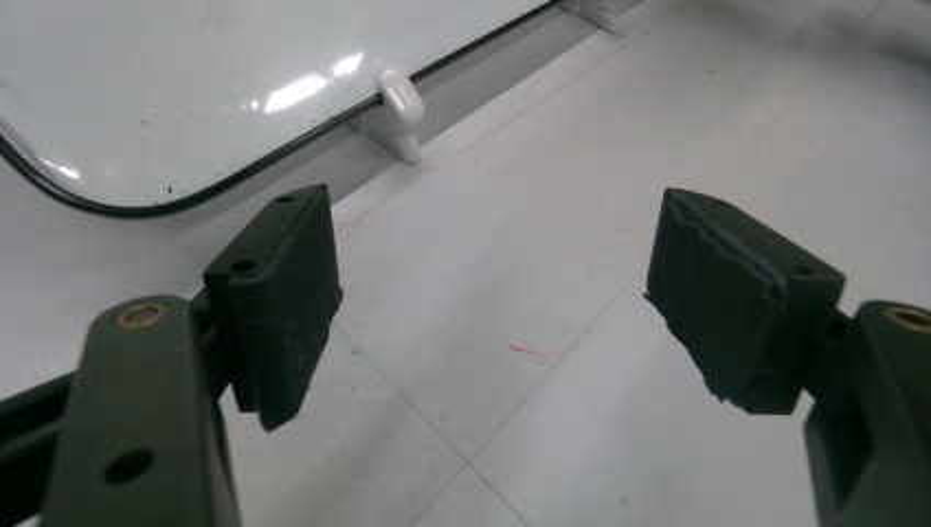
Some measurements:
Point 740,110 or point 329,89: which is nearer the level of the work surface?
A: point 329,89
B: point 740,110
B

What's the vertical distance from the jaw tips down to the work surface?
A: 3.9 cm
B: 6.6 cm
B

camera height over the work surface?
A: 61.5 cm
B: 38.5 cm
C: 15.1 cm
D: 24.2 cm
C

